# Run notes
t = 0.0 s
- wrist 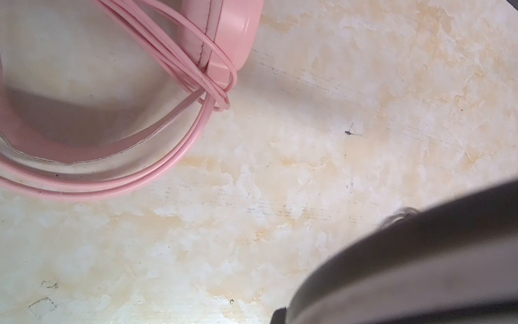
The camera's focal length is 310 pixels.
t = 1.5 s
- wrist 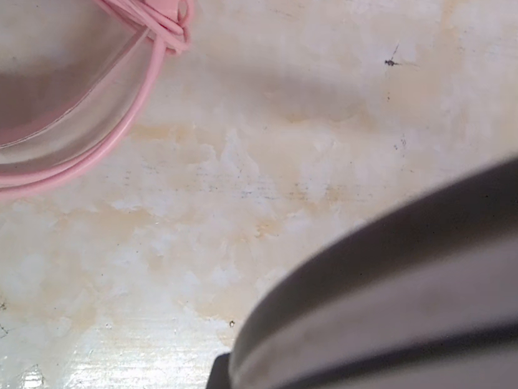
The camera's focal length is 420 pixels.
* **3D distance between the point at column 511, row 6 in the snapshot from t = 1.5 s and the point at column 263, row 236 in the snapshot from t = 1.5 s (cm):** 27
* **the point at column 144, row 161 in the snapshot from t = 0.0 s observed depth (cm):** 27
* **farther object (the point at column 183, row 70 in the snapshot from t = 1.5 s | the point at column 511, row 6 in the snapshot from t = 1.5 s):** point at column 511, row 6 in the snapshot from t = 1.5 s
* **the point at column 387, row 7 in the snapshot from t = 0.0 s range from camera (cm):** 36
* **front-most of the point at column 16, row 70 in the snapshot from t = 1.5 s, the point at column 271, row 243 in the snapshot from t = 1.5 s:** point at column 16, row 70 in the snapshot from t = 1.5 s
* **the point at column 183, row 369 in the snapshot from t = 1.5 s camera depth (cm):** 29
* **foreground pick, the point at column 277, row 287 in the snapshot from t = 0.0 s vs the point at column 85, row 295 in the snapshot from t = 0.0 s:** point at column 85, row 295 in the snapshot from t = 0.0 s
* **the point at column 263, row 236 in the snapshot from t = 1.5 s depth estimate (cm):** 29
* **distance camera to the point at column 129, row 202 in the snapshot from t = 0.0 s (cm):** 26
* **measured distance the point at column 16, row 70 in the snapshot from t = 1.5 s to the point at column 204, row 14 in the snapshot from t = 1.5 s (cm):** 12
